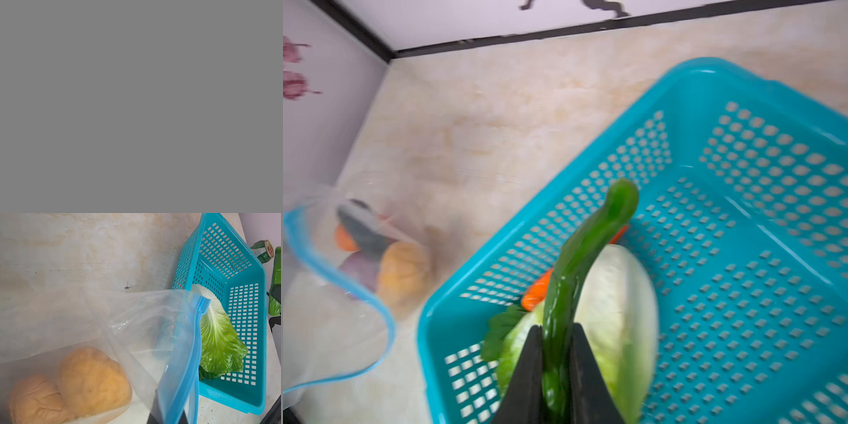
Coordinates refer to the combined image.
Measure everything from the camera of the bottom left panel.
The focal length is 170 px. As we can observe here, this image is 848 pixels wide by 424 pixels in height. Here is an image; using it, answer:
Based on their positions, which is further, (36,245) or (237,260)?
(237,260)

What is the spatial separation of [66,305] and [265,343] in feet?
1.348

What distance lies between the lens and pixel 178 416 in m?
0.072

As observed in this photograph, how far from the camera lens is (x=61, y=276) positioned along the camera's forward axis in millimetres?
284

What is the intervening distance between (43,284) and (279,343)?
2.679 feet

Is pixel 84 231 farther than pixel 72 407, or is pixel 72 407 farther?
pixel 84 231

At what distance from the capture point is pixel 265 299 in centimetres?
40.3

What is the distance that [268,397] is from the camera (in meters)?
0.531

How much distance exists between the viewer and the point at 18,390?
198mm

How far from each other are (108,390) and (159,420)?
5.50 inches

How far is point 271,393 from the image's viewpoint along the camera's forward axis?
21.52 inches

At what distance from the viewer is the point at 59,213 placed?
29.3 centimetres

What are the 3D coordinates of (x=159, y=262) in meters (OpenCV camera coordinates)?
(0.046, -0.120, 0.384)

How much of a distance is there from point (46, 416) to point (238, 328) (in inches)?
16.73

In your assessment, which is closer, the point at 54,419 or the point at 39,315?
the point at 54,419

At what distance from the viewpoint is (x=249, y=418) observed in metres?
0.463

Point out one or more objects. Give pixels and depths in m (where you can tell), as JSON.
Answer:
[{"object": "zip-top bag", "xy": [47, 325]}, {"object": "teal basket", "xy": [231, 396], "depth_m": 0.281}, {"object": "zipper", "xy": [194, 356]}]

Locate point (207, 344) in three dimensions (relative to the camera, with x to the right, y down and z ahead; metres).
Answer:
(0.126, 0.045, 0.317)
